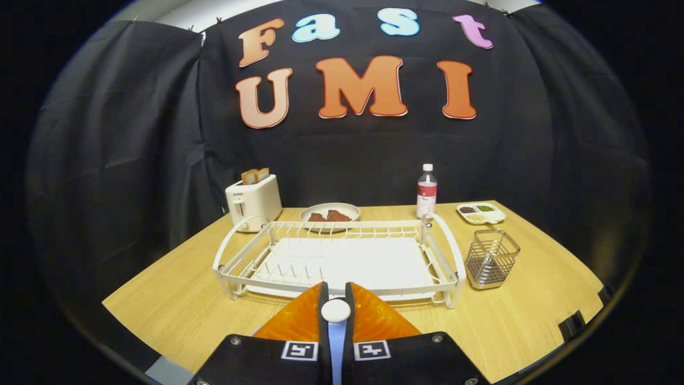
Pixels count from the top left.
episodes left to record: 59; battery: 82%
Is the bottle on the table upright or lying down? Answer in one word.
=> Upright
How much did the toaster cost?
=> I can't tell the toaster's price from a photo.
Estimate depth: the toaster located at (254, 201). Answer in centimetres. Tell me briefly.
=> Approximately 58.2 cm.
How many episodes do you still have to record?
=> 59 episodes
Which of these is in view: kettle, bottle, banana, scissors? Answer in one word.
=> Bottle
